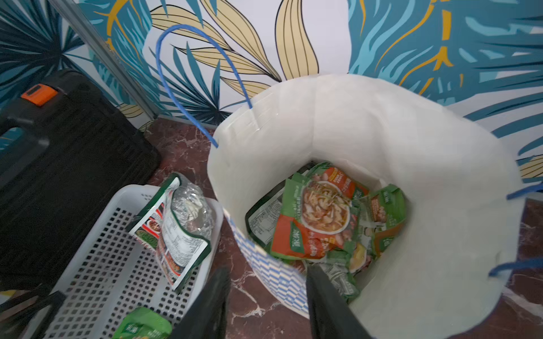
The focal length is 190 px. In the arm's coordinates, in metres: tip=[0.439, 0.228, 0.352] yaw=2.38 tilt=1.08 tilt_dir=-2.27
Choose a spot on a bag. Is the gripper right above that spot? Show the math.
Bag: pixel (351, 120)
Where the gripper would land: (283, 294)
Offset right in the image: about 0.124 m
Offset up in the image: about 0.230 m
Image right, in the arm's axes = (cos(yaw), sin(yaw)) = (cos(2.38), sin(2.38)) = (-0.724, 0.690)
Image up, in the arm's axes = (-sin(yaw), cos(yaw)) = (-0.690, -0.724)
Move = offset right * image right + offset up * image up = 0.124 * (-0.724, 0.690) + 0.230 * (-0.690, -0.724) = (-0.248, -0.081) m
New position = tip + move = (0.439, 0.228) + (-0.248, -0.081) = (0.191, 0.147) m
Length of the move = sqrt((-0.248)^2 + (-0.081)^2) = 0.261 m
Lined up (within 0.02 m)? 0.261 >= 0.02, so no
